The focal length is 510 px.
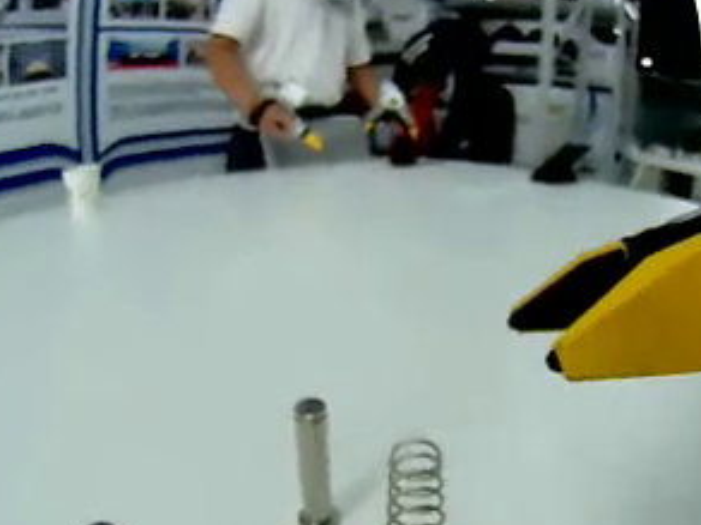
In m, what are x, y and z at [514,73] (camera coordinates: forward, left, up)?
(2.321, -0.788, 0.963)

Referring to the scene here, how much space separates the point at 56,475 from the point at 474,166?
5.126ft

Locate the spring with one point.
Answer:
(416, 521)

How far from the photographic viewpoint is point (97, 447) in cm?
23.0

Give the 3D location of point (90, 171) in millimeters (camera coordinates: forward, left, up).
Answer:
(797, 454, 168)

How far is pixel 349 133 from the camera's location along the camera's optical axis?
1.604 metres

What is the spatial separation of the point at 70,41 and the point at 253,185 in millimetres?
1457

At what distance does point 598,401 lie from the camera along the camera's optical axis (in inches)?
10.78

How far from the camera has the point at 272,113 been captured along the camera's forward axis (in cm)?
129.0

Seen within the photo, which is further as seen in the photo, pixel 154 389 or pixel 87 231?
pixel 87 231

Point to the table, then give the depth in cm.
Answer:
(176,334), 36.3 cm

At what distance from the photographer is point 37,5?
1.607 meters

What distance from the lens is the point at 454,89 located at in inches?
93.22

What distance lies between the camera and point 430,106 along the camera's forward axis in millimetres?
2450

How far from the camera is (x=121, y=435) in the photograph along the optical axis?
0.243m

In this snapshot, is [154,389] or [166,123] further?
[166,123]

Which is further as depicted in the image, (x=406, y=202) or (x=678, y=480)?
(x=406, y=202)

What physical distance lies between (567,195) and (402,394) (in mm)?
1001

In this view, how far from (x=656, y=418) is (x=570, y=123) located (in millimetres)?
2439
